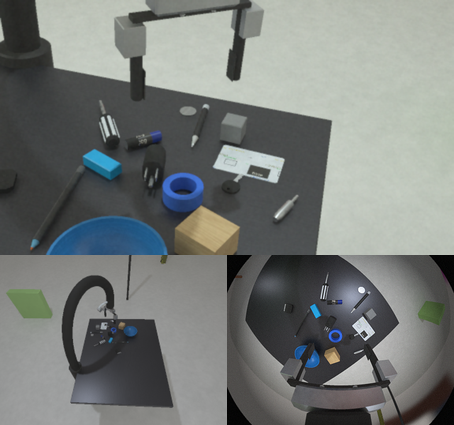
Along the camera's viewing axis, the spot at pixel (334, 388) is 2.6 inches out.
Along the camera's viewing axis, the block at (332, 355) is 11.3 inches out.
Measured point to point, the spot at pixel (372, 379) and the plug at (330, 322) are 65.5 inches apart.
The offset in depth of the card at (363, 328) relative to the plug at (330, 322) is 1.8 inches.
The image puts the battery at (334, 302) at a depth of 8.9 inches.
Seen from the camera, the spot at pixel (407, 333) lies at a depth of 38.9 inches.
